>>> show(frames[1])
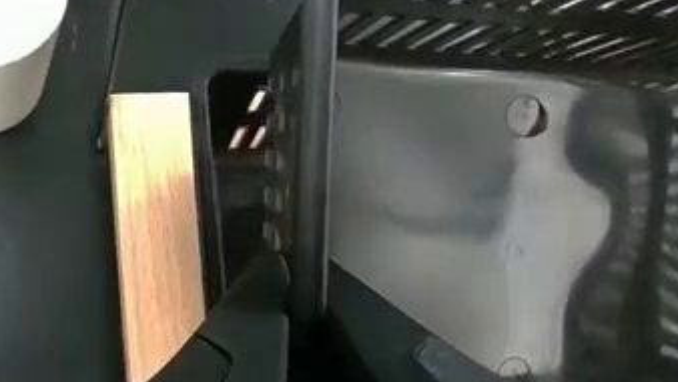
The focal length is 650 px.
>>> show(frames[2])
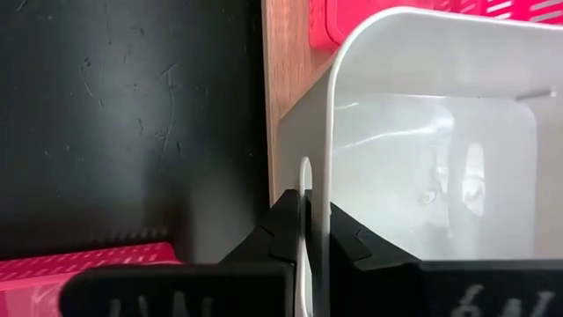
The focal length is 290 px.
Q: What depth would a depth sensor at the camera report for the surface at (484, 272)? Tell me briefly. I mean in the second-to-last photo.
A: Estimated at 180 millimetres.
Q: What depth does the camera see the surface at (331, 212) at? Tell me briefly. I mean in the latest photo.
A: Somewhere near 84 millimetres.
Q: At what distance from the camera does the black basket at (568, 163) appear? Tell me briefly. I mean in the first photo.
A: It's 189 millimetres away.
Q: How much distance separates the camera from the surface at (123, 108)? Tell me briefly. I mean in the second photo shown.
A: The surface at (123, 108) sits about 195 millimetres away.
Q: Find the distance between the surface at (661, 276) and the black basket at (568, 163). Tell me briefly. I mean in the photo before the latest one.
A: Around 44 millimetres, point to point.
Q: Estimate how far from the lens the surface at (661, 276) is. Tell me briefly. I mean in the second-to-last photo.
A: The surface at (661, 276) sits about 201 millimetres away.
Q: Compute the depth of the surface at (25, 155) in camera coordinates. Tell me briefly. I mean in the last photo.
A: 184 millimetres or so.
